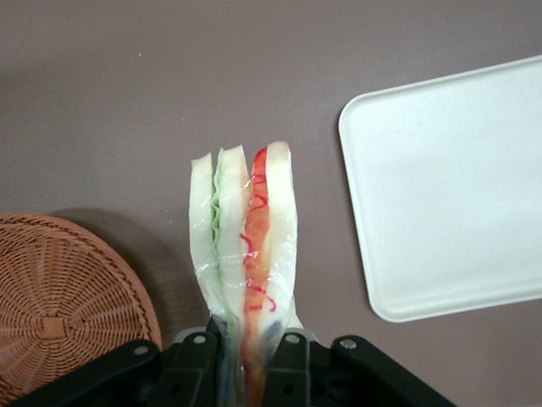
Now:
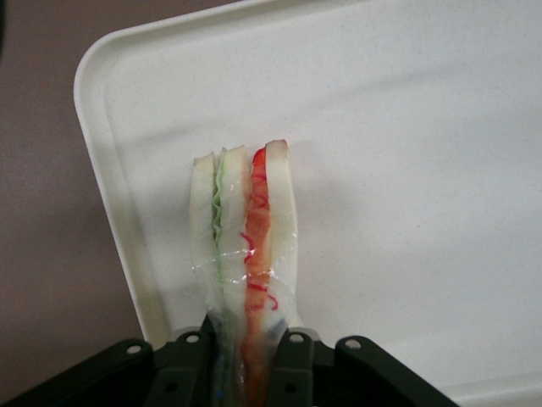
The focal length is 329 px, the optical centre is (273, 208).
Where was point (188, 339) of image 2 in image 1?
on the gripper
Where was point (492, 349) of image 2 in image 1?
out of view
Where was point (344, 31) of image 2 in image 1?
[469, 92]
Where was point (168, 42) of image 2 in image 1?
[381, 97]
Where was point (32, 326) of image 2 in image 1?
hidden
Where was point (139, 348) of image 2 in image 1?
on the gripper
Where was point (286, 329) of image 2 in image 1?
on the gripper
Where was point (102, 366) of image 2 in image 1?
on the gripper
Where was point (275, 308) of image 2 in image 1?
moved
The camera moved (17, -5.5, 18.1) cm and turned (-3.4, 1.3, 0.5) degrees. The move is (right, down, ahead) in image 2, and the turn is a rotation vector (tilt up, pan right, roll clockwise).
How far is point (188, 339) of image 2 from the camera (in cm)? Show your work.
In image 1: it moves with the camera, so can't triangulate
Depth by eye ≈ 11.9 cm
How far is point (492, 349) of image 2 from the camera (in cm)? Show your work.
In image 1: out of view, so can't triangulate
Depth by eye ≈ 20.8 cm
